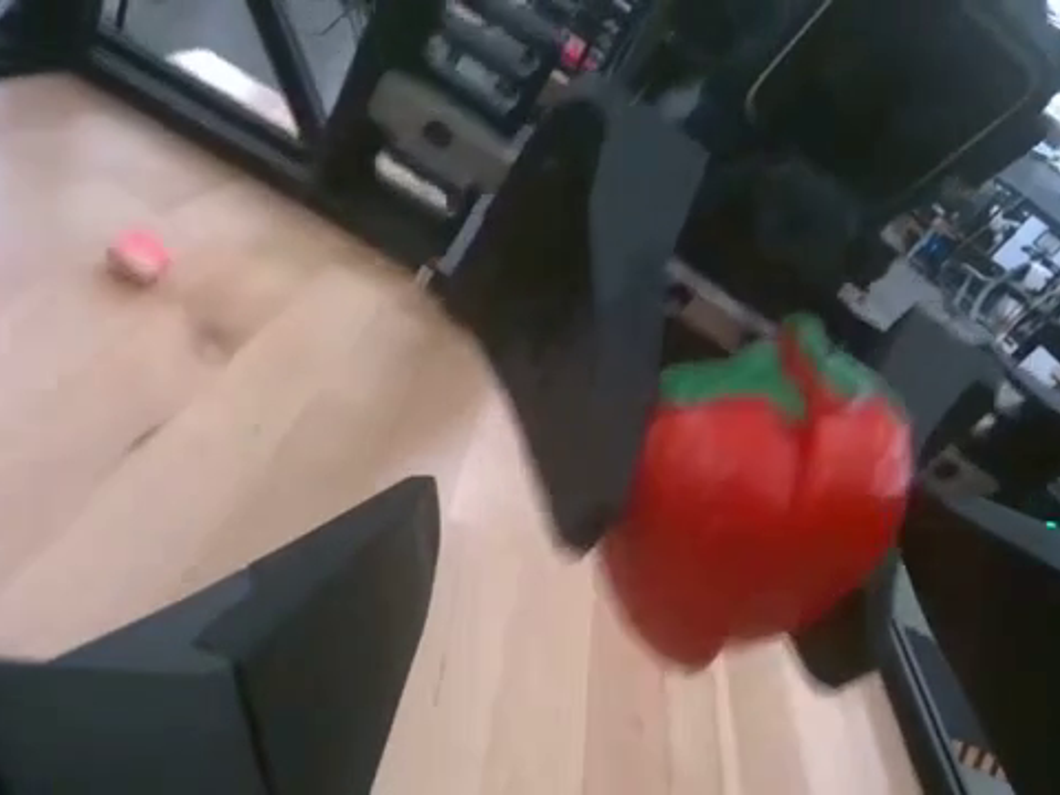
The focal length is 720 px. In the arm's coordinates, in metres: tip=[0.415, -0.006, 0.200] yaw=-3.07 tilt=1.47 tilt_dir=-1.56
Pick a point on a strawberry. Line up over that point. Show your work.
Strawberry: pixel (767, 497)
Spot straight below the gripper: (654, 512)
Error right in the image: about 0.006 m
Error up in the image: about -0.010 m (measured in the arm's xy plane; from this camera angle, the point appears above the landing spot)
Image right, in the arm's axes = (cos(yaw), sin(yaw)) = (cos(-3.07), sin(-3.07)) = (-0.997, -0.072)
Image up, in the arm's axes = (-sin(yaw), cos(yaw)) = (0.072, -0.997)
Move = error right * image right + error up * image up = 0.006 * (-0.997, -0.072) + (-0.010) * (0.072, -0.997) = (-0.007, 0.010) m
Target = tip + move = (0.415, -0.006) + (-0.007, 0.010) = (0.408, 0.004) m
Distance to move = sqrt((-0.007)^2 + 0.010^2) = 0.012 m
Lined up before moving (within 0.02 m)? 0.012 < 0.02, so yes
